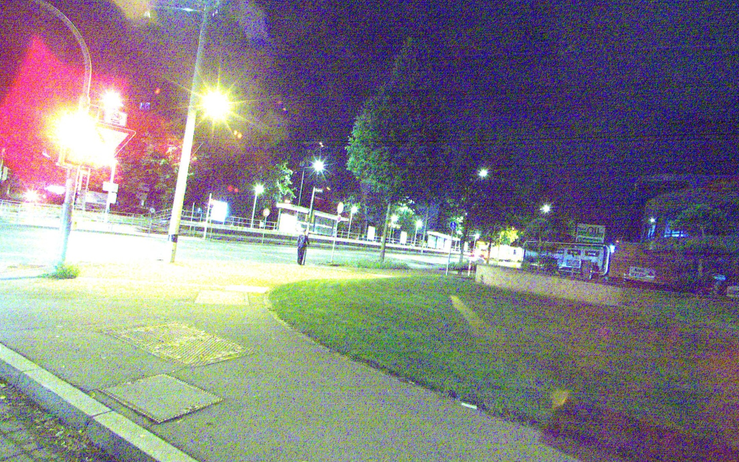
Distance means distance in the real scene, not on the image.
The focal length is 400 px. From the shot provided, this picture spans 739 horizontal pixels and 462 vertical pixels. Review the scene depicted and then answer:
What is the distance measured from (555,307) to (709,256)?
7.65 meters

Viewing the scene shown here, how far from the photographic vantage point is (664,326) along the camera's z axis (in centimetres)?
599

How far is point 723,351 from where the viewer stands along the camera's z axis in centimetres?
524

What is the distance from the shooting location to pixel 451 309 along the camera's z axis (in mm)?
6438

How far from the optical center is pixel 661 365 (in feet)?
15.5

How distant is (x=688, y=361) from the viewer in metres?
4.88

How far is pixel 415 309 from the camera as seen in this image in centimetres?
652

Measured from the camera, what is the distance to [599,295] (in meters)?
7.51

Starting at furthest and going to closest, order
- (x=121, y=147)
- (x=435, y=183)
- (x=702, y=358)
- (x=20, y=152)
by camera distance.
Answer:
(x=20, y=152)
(x=435, y=183)
(x=121, y=147)
(x=702, y=358)

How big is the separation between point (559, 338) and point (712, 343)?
229 centimetres

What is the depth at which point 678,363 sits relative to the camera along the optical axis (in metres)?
4.80

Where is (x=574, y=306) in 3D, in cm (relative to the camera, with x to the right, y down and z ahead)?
(338, 120, 650)

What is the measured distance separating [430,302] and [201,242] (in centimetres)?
2257

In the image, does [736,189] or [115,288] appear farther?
[736,189]

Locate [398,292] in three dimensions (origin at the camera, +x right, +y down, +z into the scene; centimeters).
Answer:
(57, 116, 776)

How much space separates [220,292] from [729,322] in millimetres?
9872

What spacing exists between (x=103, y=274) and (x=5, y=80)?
47.6 m

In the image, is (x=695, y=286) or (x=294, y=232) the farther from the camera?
(x=294, y=232)

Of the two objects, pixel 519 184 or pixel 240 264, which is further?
pixel 519 184

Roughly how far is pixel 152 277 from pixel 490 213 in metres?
32.5

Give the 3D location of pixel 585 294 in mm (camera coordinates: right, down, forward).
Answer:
(4099, 1157, 7480)

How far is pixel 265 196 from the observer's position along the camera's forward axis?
5753 cm

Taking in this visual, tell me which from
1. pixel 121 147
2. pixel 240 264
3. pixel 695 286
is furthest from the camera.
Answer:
pixel 240 264
